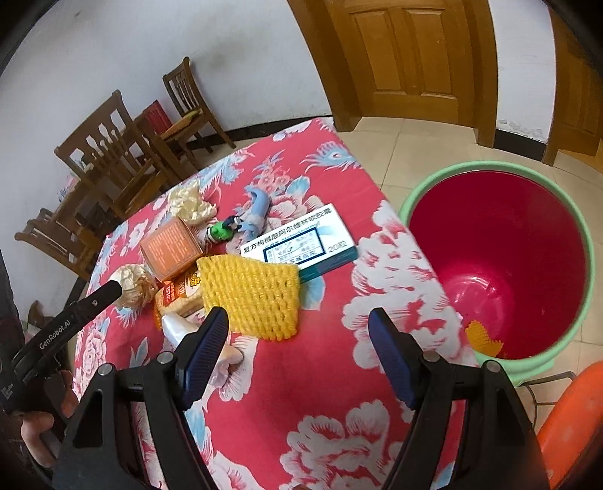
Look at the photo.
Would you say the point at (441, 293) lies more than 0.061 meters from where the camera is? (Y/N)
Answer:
Y
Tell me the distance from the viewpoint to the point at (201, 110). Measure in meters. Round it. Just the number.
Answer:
1.48
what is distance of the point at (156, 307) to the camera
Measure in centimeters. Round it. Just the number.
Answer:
22
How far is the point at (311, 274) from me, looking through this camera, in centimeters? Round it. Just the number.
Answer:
18
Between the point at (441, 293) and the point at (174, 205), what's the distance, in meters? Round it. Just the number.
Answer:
0.29
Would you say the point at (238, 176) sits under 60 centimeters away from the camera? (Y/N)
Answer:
Y
